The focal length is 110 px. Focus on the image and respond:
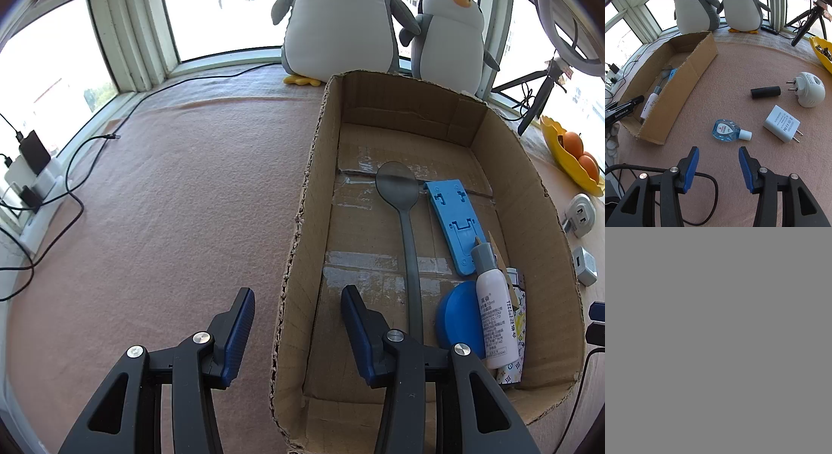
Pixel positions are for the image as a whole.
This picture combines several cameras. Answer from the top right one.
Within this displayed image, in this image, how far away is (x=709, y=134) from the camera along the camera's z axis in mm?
169

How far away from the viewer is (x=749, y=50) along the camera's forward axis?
23.3cm

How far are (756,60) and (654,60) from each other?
10.87 inches

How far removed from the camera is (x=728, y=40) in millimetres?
276

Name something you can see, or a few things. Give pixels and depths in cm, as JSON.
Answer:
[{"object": "blue bottle", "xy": [726, 130], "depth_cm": 14.9}]

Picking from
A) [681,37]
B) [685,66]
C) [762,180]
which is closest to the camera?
[762,180]

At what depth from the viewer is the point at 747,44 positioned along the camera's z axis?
245 mm

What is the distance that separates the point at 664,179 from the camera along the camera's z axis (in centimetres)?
5.9

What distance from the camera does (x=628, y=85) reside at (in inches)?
8.04

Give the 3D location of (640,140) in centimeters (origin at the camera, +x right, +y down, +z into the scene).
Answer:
(-18.4, 6.0, 19.9)

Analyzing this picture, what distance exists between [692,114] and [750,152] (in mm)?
120

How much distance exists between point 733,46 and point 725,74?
0.115 metres

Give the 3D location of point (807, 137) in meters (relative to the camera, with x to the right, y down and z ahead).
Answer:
(0.145, 0.036, 0.129)

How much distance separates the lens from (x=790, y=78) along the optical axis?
0.584 feet

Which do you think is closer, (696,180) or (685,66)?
(696,180)

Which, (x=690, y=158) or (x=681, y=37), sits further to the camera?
(x=681, y=37)

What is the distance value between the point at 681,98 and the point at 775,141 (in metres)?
0.173

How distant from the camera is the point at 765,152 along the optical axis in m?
0.139
